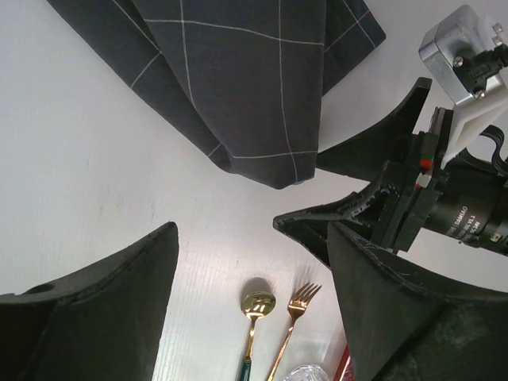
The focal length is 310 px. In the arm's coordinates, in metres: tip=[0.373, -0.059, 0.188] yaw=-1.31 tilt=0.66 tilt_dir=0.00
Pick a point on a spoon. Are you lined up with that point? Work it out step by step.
Spoon: pixel (252, 334)
Where the gripper would land if it went straight down: (221, 170)
Offset right in the image ≈ 0.030 m
Offset up in the image ≈ -0.203 m
Image right, in the arm's axes = (cos(yaw), sin(yaw)) = (cos(-1.31), sin(-1.31)) = (0.258, -0.966)
Image up, in the arm's axes = (-sin(yaw), cos(yaw)) = (0.966, 0.258)
Move = offset right * image right + offset up * image up = 0.030 * (0.258, -0.966) + (-0.203) * (0.966, 0.258) = (-0.188, -0.081) m
New position = tip + move = (0.373, -0.059) + (-0.188, -0.081) = (0.185, -0.140) m
Length of the move = sqrt((-0.188)^2 + (-0.081)^2) = 0.205 m
Lined up (within 0.02 m)? 0.205 >= 0.02, so no
